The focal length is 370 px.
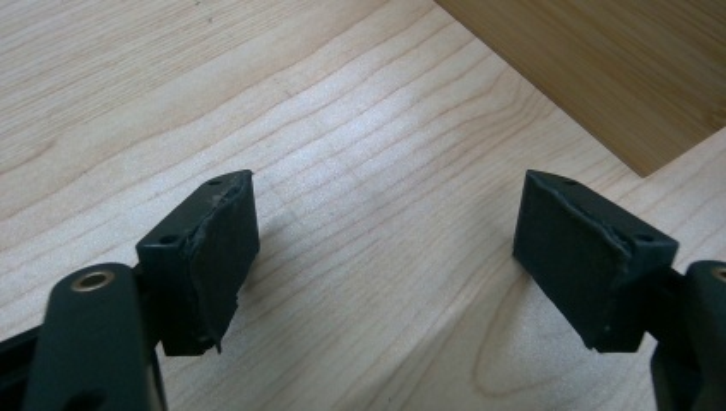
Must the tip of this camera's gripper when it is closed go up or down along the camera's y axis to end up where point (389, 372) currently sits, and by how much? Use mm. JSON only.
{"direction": "down", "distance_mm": 39}

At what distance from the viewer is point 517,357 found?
9.2cm

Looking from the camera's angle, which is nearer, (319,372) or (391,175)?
(319,372)

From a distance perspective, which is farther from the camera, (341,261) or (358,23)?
(358,23)

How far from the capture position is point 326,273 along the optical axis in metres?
0.100

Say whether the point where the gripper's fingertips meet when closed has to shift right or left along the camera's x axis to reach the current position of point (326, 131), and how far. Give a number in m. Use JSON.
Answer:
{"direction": "left", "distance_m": 0.021}

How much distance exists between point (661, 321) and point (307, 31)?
13.0cm

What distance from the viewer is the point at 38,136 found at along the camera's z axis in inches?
4.52

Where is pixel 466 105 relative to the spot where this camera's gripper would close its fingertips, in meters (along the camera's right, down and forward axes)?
(0.024, -0.035, 0.010)

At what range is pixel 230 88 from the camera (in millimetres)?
123

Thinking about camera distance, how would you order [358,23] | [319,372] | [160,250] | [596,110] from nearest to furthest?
[160,250]
[319,372]
[596,110]
[358,23]

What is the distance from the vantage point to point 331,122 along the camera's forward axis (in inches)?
4.66

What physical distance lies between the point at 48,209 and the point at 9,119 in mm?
38

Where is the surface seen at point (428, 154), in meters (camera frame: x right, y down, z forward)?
(0.020, -0.016, 0.114)

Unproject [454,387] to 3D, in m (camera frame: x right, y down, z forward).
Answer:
(0.022, 0.044, 0.089)

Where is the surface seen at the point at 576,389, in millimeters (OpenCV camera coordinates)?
(51, 44, 89)

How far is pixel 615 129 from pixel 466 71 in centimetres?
4.9

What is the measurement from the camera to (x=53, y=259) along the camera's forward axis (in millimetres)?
100

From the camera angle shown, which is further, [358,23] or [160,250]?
[358,23]

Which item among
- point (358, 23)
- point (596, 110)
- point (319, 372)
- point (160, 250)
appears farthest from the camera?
point (358, 23)

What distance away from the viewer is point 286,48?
0.427ft

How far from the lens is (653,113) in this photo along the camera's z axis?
0.320 ft

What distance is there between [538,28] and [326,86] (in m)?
0.068

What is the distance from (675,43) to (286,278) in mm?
109

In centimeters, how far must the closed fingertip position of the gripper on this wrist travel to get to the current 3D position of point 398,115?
3.2

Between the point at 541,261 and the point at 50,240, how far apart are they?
0.128 metres

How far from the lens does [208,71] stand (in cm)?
12.6
